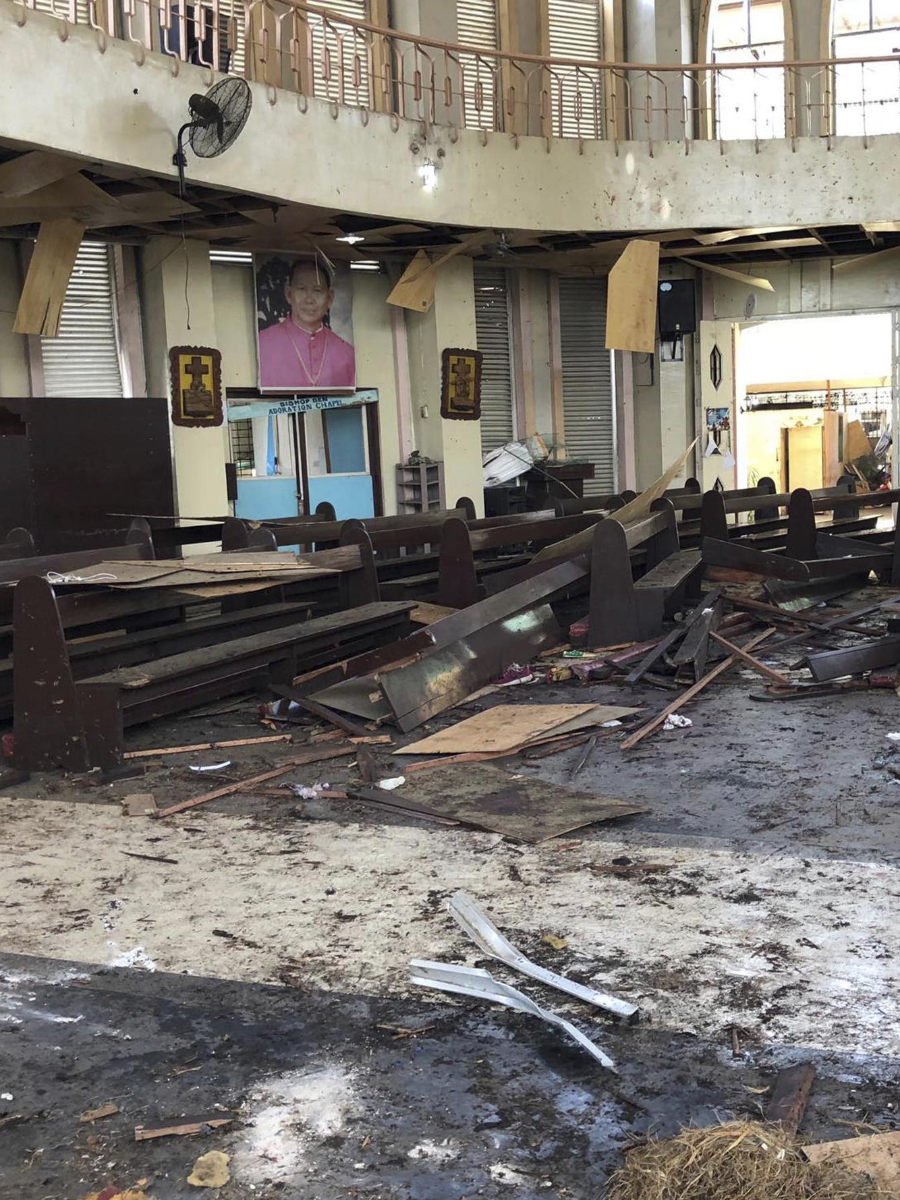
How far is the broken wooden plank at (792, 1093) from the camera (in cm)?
295.1
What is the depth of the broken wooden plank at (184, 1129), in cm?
287.9
